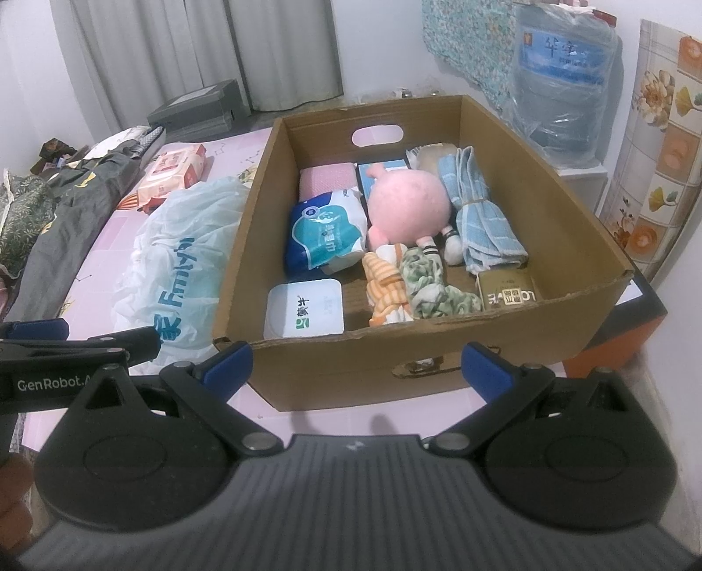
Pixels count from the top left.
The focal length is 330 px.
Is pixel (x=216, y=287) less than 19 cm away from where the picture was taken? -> no
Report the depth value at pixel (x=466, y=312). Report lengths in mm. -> Looks like 251 mm.
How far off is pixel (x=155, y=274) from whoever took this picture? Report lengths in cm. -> It's about 25.4 cm away.
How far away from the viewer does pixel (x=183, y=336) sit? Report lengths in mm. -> Its depth is about 241 mm.
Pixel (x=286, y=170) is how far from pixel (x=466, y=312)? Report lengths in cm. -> It comes to 29.3 cm.
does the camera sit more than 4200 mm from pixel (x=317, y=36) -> no
